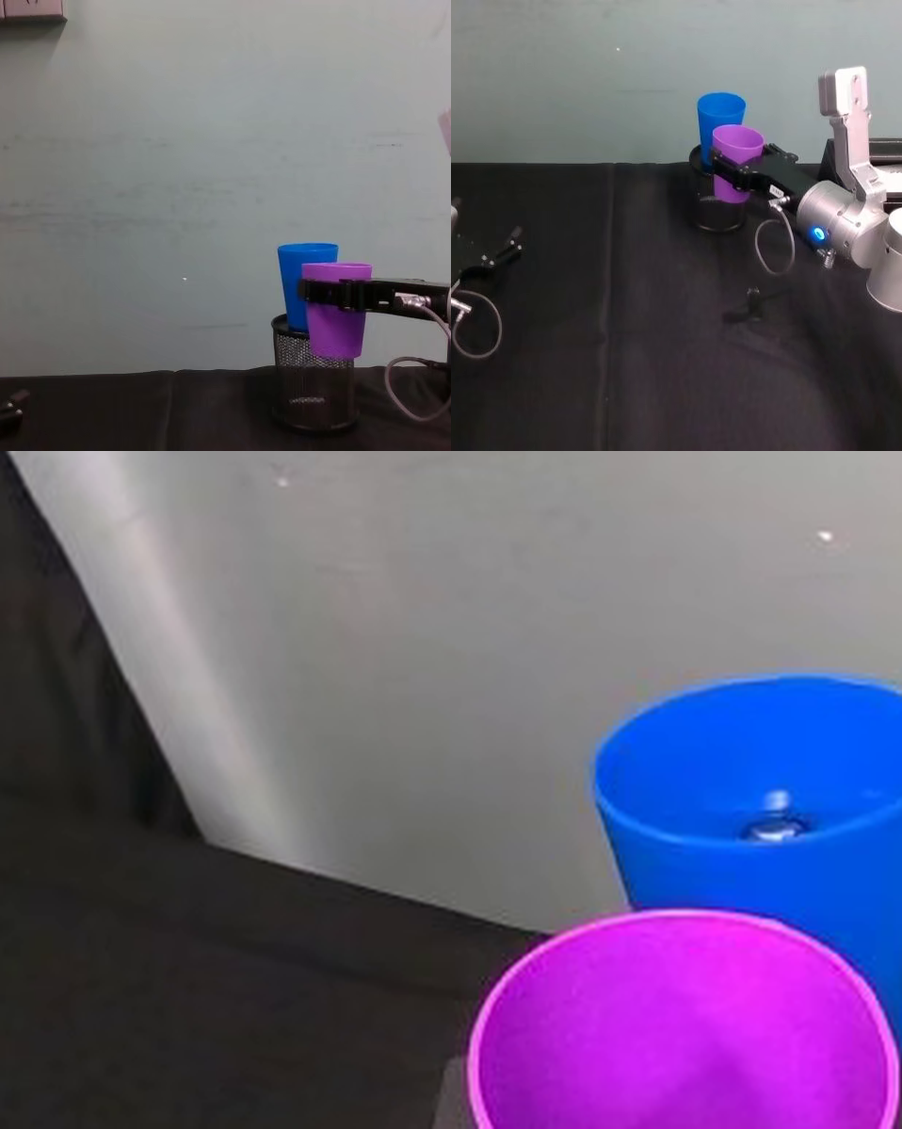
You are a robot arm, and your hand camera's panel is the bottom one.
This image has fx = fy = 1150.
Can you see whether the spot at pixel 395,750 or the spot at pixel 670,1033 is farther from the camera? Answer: spot at pixel 395,750
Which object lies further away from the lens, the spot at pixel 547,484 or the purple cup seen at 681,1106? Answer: spot at pixel 547,484
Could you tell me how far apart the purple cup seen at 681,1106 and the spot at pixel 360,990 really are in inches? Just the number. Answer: 11.8
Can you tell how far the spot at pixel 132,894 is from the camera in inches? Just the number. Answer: 21.7
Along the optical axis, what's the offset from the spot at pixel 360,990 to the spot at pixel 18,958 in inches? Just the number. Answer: 3.0
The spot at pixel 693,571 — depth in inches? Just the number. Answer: 26.3
